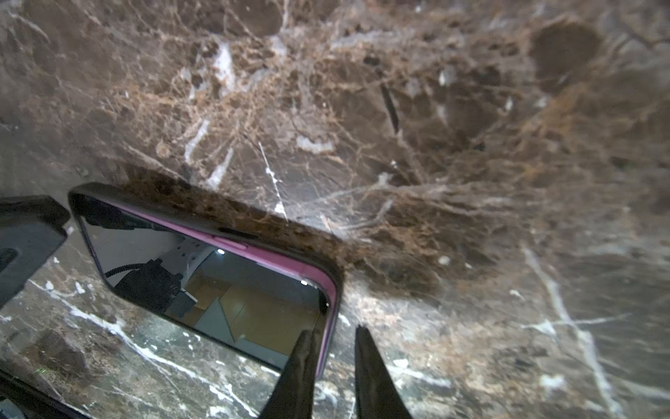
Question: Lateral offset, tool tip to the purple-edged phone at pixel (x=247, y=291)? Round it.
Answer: Left 4 cm.

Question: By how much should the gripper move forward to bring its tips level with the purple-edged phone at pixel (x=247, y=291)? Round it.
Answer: 2 cm.

